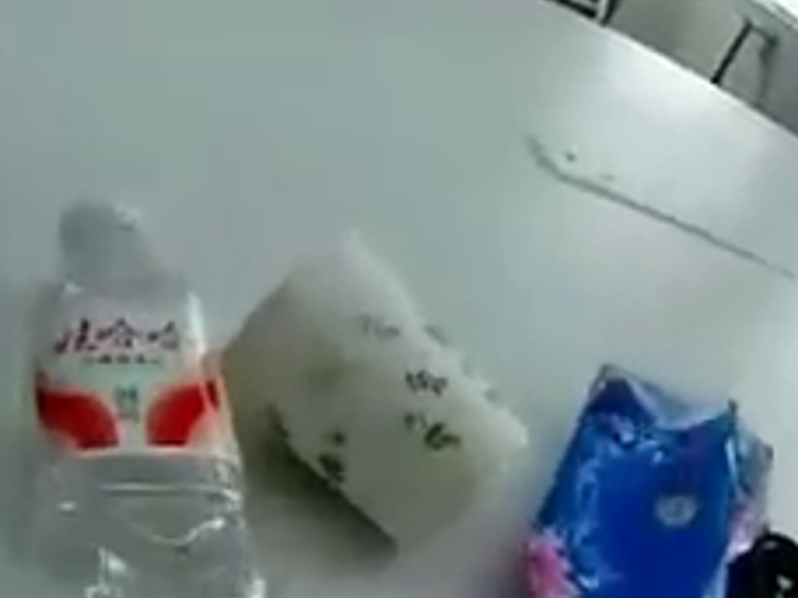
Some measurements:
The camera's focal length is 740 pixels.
<question>For the tipped paper cup and the thin white strip to be equally far from the camera by moving only the tipped paper cup, should the tipped paper cup go toward the camera or away from the camera?
1) away from the camera
2) toward the camera</question>
<answer>1</answer>
<question>A curtain is raised over the photo from its bottom edge. Which of the blue tissue packet at pixel (656, 536) or the tipped paper cup gets covered first?
1) the blue tissue packet
2) the tipped paper cup</question>
<answer>1</answer>
<question>From the camera's view, which side of the thin white strip should you push, left or right, to slide it toward the tipped paper cup?
1) right
2) left</question>
<answer>1</answer>
<question>In a mirror-image copy of this photo, is the thin white strip to the left or right of the tipped paper cup?
1) right
2) left</question>
<answer>2</answer>
<question>Which is safer from a crop that removes the bottom part of the photo, the tipped paper cup or the blue tissue packet at pixel (656, 536)?
1) the blue tissue packet
2) the tipped paper cup</question>
<answer>2</answer>
